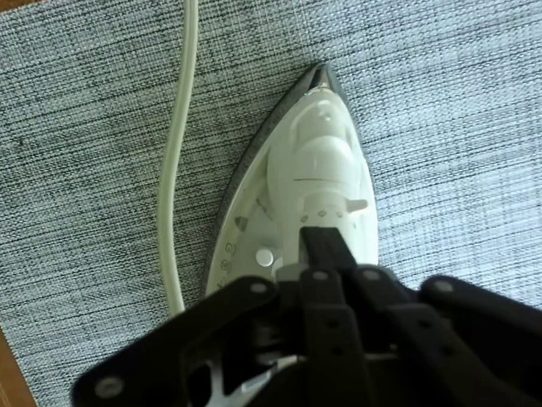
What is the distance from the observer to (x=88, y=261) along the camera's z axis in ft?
1.01

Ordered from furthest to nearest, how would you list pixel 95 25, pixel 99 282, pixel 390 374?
pixel 99 282
pixel 95 25
pixel 390 374

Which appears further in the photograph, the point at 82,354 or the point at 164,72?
the point at 82,354

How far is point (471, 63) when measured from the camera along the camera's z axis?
28.8 cm

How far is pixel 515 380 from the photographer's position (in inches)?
4.27

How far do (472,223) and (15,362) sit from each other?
1.152 ft

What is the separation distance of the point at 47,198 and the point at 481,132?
0.29 meters

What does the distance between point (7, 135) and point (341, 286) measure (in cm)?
25.5

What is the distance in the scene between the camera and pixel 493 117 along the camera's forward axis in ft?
0.98

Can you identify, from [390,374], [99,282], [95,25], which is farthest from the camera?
[99,282]

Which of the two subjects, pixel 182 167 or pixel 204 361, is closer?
pixel 204 361

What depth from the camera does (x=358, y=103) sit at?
29.0 centimetres

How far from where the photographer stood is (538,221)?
0.32m

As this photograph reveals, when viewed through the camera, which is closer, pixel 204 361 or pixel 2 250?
pixel 204 361

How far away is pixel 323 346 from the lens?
0.302 ft

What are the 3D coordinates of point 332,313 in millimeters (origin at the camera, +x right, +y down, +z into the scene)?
(14, 25, 103)

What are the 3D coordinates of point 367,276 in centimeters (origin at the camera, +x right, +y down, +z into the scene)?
(2.8, 2.1, 13.0)

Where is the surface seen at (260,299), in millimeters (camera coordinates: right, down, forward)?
(-3, 25, 116)

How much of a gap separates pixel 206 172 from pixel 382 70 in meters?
0.13

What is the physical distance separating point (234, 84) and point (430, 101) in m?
0.13

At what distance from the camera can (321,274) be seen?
0.13 meters

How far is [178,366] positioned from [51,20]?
25.1 cm

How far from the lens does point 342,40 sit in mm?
278
